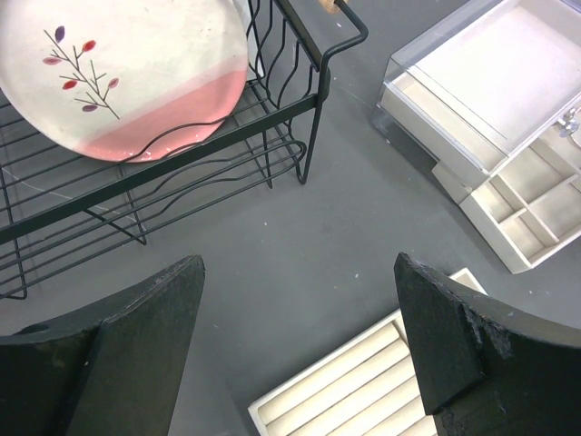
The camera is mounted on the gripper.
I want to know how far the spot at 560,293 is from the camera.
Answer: 13.4 in
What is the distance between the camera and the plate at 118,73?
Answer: 12.4 in
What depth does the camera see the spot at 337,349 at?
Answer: 12.8 in
